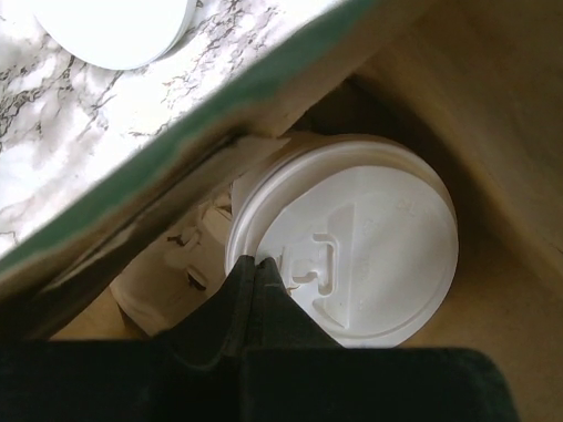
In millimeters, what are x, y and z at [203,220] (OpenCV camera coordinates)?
(-52, 7, 288)

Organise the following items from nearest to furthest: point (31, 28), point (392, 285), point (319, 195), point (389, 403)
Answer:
point (389, 403) → point (319, 195) → point (392, 285) → point (31, 28)

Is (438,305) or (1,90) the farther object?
(1,90)

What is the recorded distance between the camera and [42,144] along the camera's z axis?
0.945 ft

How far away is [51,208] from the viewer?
306 millimetres

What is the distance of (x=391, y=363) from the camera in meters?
0.033

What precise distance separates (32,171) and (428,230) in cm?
26.6

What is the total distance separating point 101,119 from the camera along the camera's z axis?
0.929 ft

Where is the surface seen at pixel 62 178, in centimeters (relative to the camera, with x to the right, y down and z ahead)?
(-15.2, -2.2, 29.8)

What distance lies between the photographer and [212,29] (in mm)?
265

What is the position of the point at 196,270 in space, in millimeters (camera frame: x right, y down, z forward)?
(-60, 42, 306)

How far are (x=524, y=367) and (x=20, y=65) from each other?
0.310 m

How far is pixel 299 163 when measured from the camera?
0.470 feet

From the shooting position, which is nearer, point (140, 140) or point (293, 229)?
point (293, 229)

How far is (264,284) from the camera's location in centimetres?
11.4

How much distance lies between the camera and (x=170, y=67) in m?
0.272

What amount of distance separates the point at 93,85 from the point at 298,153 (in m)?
0.190

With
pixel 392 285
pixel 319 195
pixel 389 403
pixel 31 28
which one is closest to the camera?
pixel 389 403

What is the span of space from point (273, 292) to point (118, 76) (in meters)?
0.222

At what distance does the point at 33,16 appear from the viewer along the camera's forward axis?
0.847ft

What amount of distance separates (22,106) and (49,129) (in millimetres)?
21

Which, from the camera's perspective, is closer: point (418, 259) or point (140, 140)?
point (418, 259)

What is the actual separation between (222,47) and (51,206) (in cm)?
16.5
